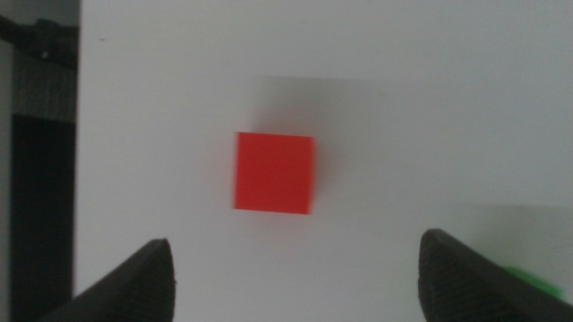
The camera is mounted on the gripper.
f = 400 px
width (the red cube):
0.050 m.
